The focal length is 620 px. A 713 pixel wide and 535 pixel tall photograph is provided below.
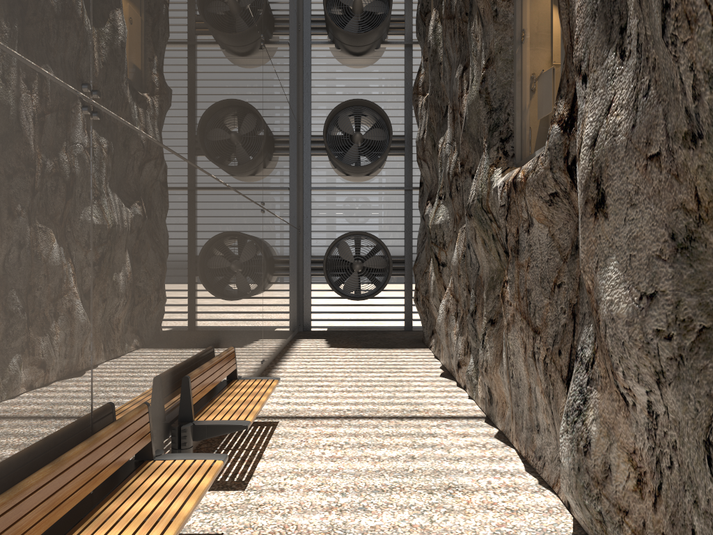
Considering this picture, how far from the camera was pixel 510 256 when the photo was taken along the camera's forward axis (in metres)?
5.33

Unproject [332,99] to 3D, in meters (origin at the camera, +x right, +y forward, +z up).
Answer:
(-0.61, 15.69, 4.25)

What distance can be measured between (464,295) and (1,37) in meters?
6.73

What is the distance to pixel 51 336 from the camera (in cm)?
289

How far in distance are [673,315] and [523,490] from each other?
2.24 metres

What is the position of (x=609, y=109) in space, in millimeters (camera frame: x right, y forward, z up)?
(1345, 3281, 842)

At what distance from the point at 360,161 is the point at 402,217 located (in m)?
1.77

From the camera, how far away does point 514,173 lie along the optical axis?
515 cm

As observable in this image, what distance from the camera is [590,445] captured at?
3.50 meters

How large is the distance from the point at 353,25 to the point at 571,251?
11684 millimetres

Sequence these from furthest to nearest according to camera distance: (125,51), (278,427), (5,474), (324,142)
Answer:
1. (324,142)
2. (278,427)
3. (125,51)
4. (5,474)

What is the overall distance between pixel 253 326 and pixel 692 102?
683 cm

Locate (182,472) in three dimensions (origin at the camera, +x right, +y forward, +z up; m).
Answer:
(-1.01, 3.58, -1.19)

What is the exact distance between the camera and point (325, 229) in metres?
15.7

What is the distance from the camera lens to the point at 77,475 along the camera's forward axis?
2860 mm

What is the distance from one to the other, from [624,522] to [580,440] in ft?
1.59

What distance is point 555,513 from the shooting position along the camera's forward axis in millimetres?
4097

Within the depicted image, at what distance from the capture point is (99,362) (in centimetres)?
343

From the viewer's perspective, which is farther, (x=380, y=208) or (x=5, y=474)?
(x=380, y=208)

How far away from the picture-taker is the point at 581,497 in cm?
358

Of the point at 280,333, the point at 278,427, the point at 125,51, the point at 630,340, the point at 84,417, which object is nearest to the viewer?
the point at 630,340

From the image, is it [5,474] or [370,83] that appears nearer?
[5,474]
